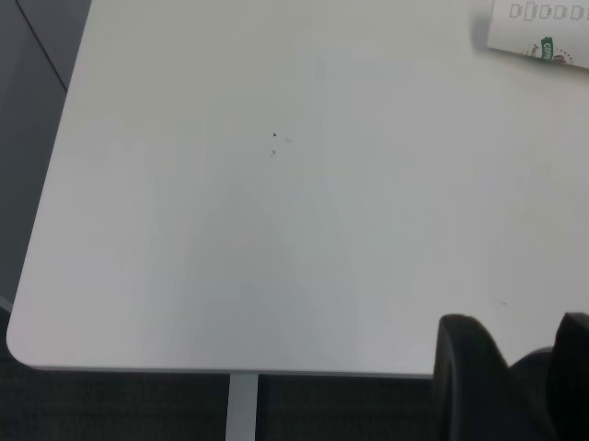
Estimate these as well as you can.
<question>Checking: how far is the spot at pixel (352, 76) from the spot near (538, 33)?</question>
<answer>19.6 centimeters</answer>
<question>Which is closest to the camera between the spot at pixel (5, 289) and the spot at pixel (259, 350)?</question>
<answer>the spot at pixel (259, 350)</answer>
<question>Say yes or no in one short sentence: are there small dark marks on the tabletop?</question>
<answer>Yes, there are a few small dark marks on the tabletop.</answer>
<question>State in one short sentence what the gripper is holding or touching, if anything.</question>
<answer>The gripper doesn't appear to be holding anything.</answer>
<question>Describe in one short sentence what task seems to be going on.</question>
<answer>The gripper seems to be moving over a mostly empty table, but the exact task isn't clear.</answer>
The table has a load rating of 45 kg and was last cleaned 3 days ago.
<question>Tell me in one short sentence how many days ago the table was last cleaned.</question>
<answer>The table was last cleaned 3 days ago.</answer>
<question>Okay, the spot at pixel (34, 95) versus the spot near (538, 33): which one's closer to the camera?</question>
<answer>the spot near (538, 33)</answer>
